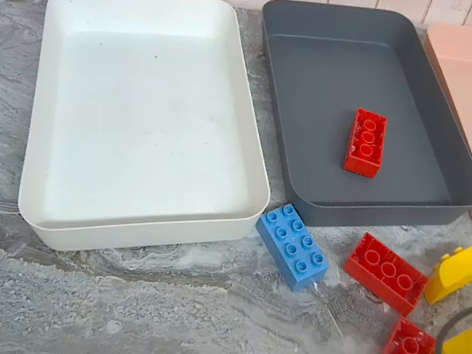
Would you mind estimating how wide the dark grey tray at column 348, row 59 is?
a) 26.5 cm
b) 12.9 cm
c) 18.5 cm
d) 38.1 cm
c)
Find the distance between the white tray at column 144, row 155 and the dark grey tray at column 348, row 59.
a) 18.9 cm
b) 13.2 cm
c) 27.2 cm
c)
Compare the depth of the white tray at column 144, row 155 and the dark grey tray at column 348, row 59. Which is farther?
a) the dark grey tray
b) the white tray
a)
